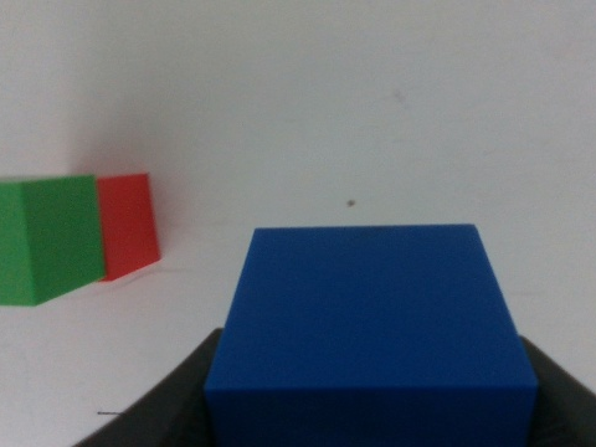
### Give the depth of the surface at column 499, row 224 relative to the camera.
281 mm

### between the surface at column 178, row 150 and the surface at column 338, row 267 which is further from camera
The surface at column 178, row 150

### Where along the depth axis is the cube seen at column 371, row 325, counting from the camera?
102 mm

### Of the surface at column 369, row 106 and the surface at column 478, row 312, which lies nearer to the camera?
The surface at column 478, row 312

### How far do you reckon the cube seen at column 371, row 325 is from the surface at column 338, row 267?
19 mm

### Could you estimate how far the surface at column 497, row 358 is from the camera?
95 mm

